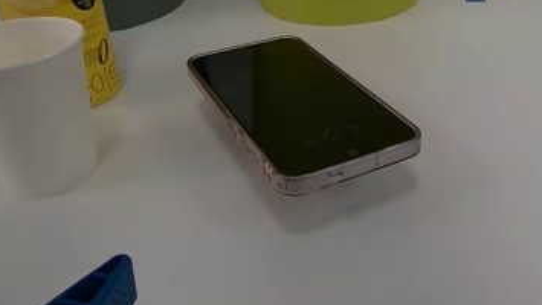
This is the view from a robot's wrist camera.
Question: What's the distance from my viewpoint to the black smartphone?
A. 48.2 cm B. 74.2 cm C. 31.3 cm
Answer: C

